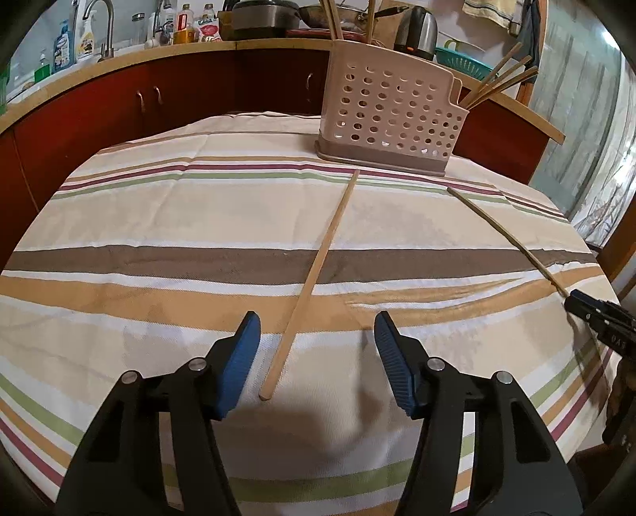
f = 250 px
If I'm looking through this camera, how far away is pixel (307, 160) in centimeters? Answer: Roughly 26.4 centimetres.
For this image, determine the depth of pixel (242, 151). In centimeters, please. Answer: Roughly 26.6 centimetres.
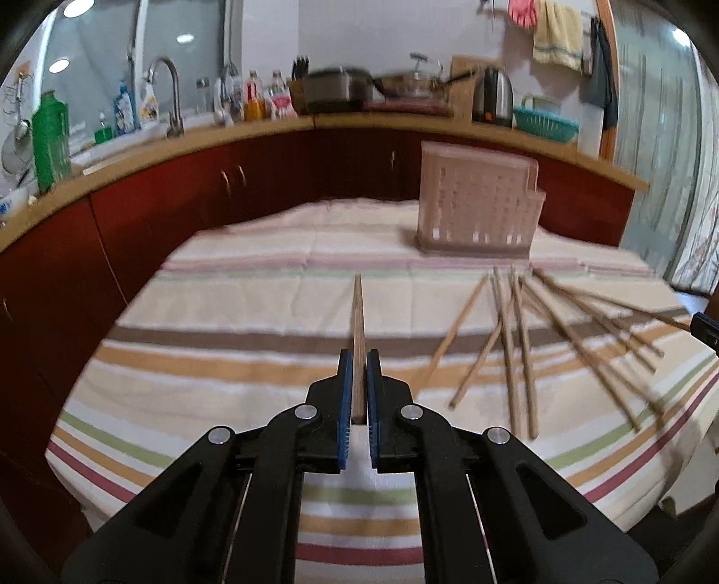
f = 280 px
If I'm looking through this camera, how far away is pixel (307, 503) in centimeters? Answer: Roughly 13.0 centimetres.
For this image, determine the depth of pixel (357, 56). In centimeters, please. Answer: Roughly 110.1 centimetres.
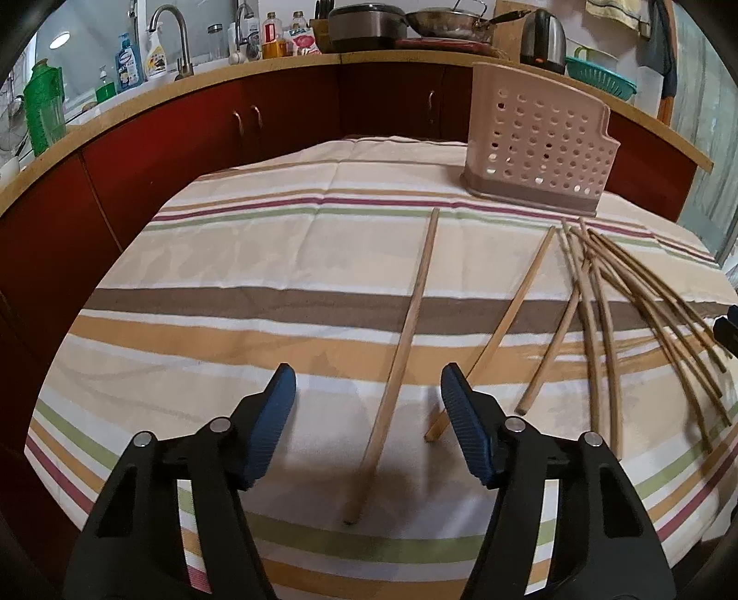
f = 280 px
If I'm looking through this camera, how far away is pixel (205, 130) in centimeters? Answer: Roughly 47.1 centimetres.
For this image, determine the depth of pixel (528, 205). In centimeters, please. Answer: Roughly 26.5 centimetres.
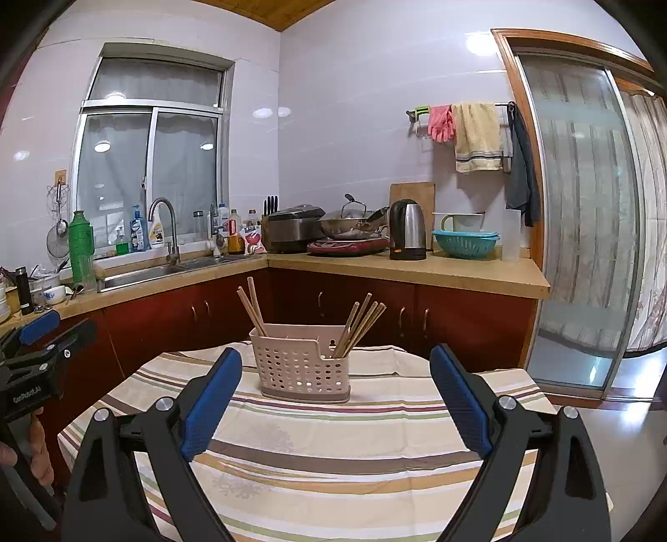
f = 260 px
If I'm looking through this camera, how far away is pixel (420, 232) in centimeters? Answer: Roughly 91.8 centimetres.
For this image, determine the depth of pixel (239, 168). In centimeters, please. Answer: Roughly 157.4 centimetres.
